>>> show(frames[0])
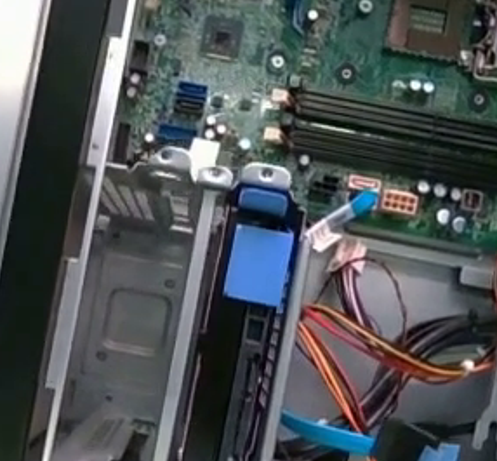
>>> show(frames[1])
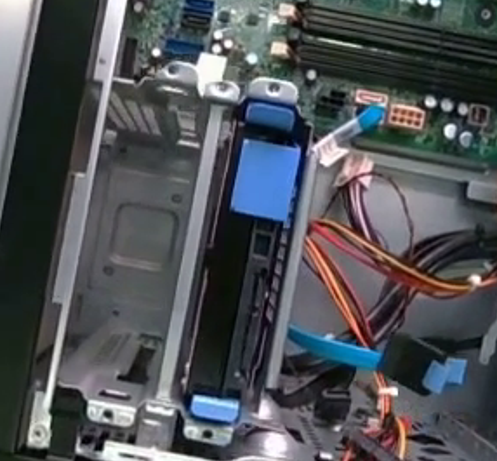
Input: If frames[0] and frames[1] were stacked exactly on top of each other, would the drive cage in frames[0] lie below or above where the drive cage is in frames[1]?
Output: Below.
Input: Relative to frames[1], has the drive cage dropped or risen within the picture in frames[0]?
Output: Dropped.
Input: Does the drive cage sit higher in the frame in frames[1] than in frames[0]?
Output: Yes.
